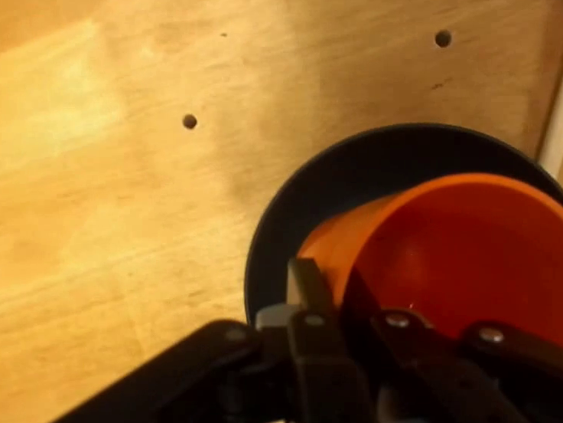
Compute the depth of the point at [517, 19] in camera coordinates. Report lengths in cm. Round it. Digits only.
34
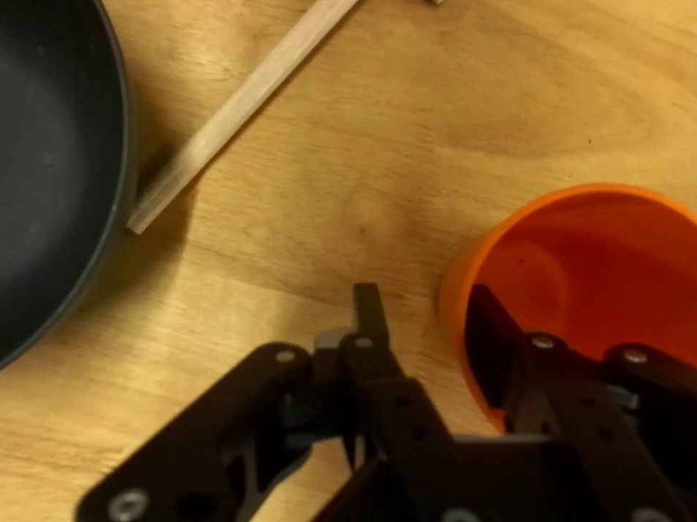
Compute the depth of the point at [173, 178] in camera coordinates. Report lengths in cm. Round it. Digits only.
21
